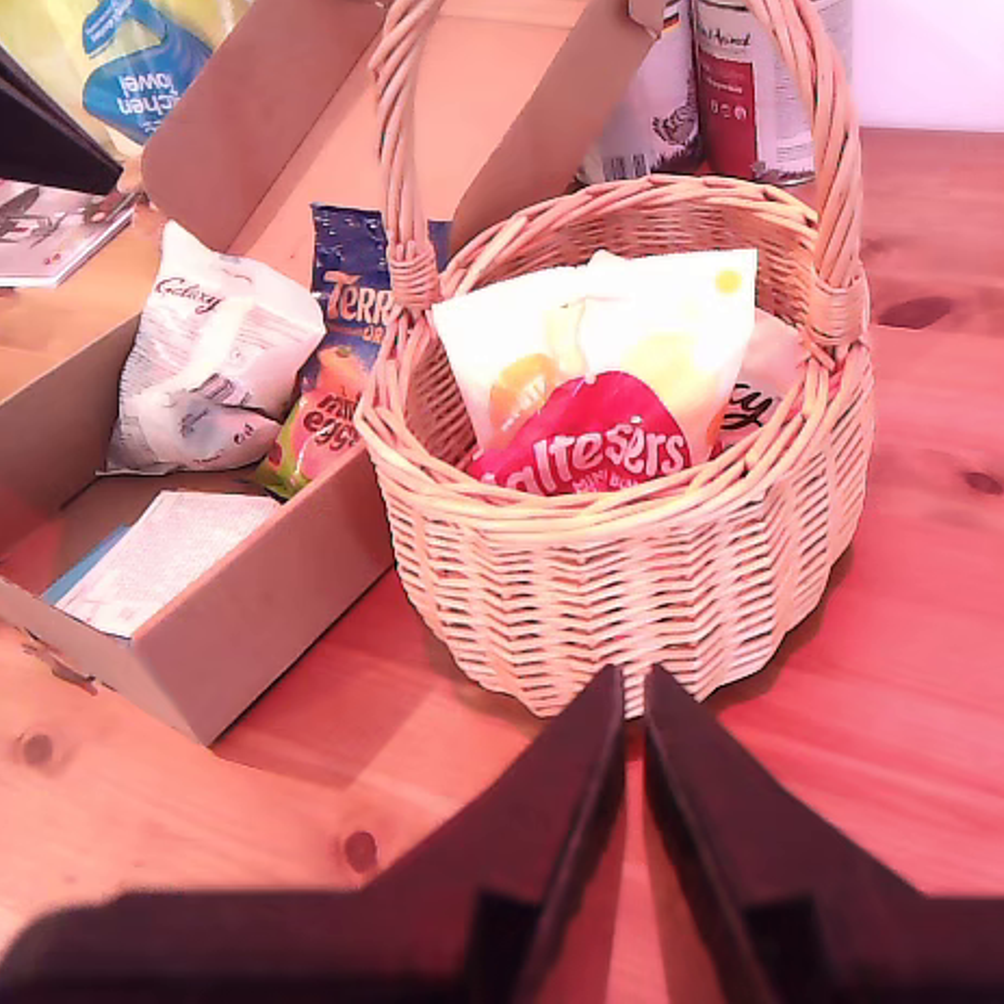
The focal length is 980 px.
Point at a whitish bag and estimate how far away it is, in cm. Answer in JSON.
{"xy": [228, 330], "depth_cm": 48.6}
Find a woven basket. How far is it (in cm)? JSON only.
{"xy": [686, 571], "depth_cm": 30.3}
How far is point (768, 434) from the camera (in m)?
0.303
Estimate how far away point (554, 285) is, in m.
0.337
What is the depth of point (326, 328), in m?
0.486
